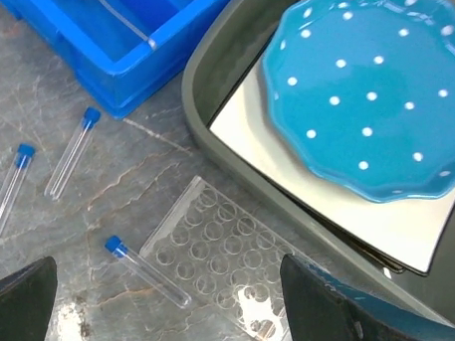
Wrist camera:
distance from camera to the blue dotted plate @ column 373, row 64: 33.0 centimetres
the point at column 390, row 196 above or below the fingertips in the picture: Above
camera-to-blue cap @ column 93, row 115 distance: 33.7 centimetres
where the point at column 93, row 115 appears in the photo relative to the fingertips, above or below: Above
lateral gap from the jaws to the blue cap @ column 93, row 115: Left: 6.7 centimetres
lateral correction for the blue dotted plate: Right
